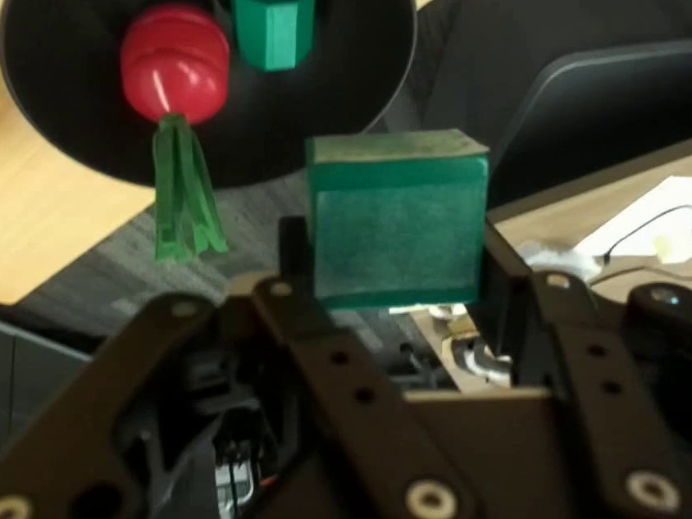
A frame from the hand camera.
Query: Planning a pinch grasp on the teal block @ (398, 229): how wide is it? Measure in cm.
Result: Roughly 4.4 cm.
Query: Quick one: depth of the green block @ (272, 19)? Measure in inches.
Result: It's roughly 10.8 in from the lens.
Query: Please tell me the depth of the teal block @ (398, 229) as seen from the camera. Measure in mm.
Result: 149 mm, roughly.
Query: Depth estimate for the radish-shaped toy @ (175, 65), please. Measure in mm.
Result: About 274 mm from the camera.
